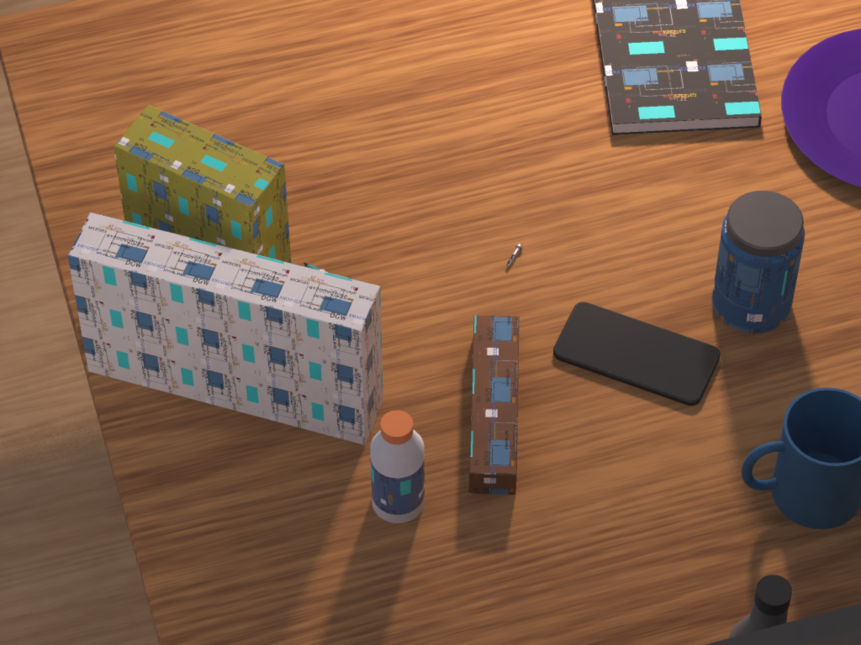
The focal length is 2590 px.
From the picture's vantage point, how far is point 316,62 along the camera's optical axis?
2836 millimetres

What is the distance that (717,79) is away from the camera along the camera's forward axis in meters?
2.797

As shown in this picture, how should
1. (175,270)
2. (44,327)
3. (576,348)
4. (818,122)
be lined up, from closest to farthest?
(175,270)
(576,348)
(818,122)
(44,327)

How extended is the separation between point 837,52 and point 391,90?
489mm

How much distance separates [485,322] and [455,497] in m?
0.190

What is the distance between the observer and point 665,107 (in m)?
2.773

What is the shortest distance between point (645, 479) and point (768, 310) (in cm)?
22.0

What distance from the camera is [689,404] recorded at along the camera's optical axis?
8.398ft

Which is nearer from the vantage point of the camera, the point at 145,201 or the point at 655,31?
the point at 145,201

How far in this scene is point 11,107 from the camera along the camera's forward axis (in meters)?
3.597

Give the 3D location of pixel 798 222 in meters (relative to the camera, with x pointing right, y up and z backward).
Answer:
(0.358, 0.097, -2.523)

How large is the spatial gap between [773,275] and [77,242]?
67.5cm

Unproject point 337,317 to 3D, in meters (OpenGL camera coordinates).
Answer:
(-0.086, 0.004, -2.393)

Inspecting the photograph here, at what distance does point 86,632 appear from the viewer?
10.165 ft

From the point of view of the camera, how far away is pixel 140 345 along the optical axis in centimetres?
251.9

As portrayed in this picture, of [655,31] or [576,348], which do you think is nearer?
[576,348]

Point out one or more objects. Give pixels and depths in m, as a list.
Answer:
- bottle (397,469): 2.407 m
- mug (805,478): 2.418 m

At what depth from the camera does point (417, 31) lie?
2.864 m
